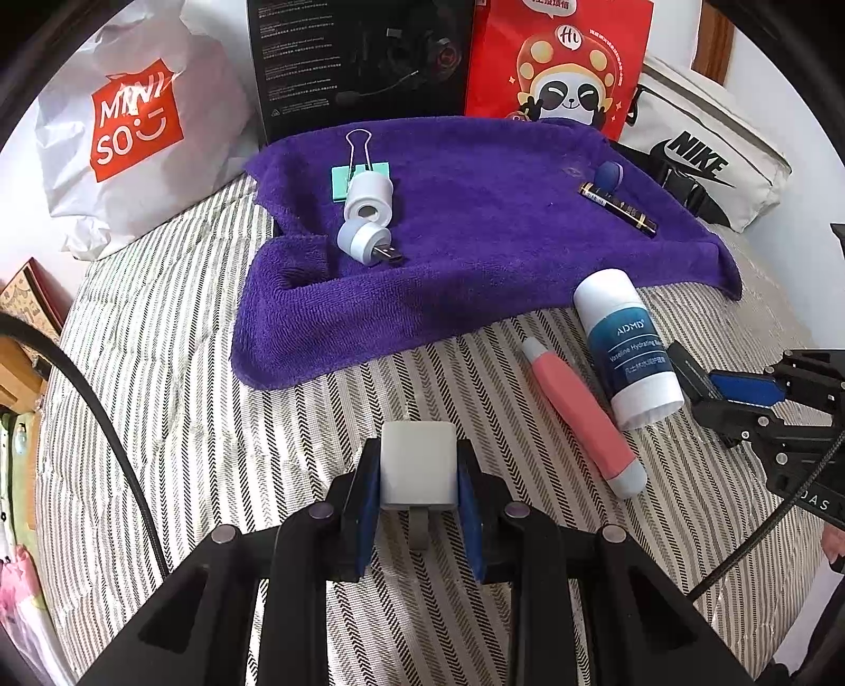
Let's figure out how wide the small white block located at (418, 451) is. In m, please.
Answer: 0.025
